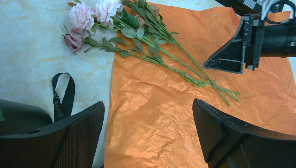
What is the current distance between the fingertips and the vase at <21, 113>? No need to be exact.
Approximately 22 cm.
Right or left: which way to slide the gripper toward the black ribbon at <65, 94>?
Confirmed: left.
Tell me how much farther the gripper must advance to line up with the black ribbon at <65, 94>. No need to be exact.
Around 11 cm to go.
